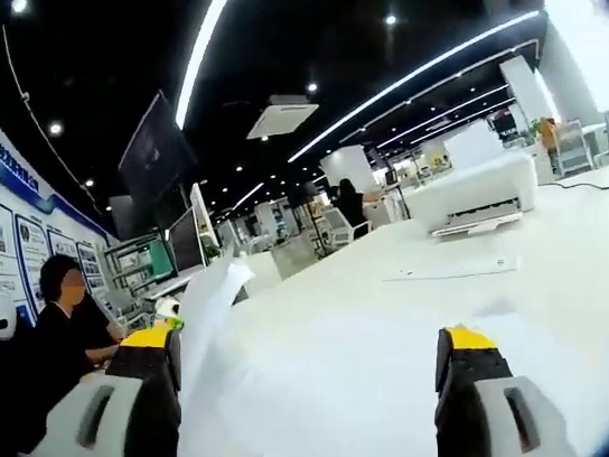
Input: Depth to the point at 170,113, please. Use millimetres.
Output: approx. 674 millimetres
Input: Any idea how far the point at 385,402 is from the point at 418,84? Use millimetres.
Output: approx. 5235 millimetres
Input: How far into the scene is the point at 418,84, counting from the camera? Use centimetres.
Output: approx. 374.2 centimetres
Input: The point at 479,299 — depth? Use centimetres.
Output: approx. 24.7 centimetres
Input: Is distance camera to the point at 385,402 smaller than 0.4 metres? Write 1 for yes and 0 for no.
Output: 1
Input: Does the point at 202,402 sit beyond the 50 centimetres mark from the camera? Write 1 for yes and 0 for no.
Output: 0
